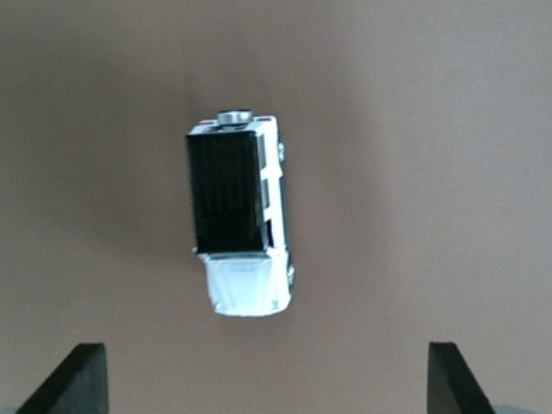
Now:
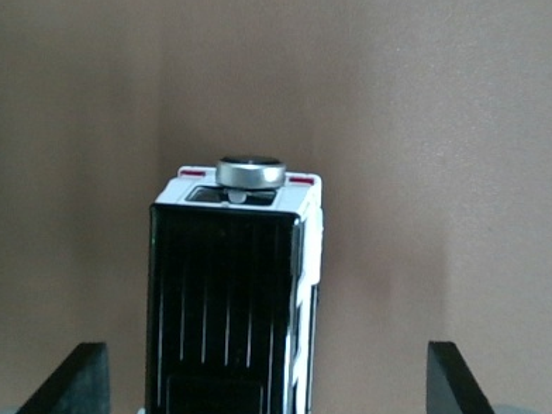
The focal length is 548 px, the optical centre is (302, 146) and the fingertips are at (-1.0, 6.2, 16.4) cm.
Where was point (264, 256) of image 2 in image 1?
[241, 154]
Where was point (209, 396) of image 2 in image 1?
[225, 226]
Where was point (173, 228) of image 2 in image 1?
[196, 145]
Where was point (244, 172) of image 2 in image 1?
[230, 116]
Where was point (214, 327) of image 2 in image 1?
[222, 190]
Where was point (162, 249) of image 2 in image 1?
[193, 157]
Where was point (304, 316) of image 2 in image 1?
[273, 188]
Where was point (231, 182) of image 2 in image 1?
[224, 122]
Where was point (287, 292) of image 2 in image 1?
[255, 167]
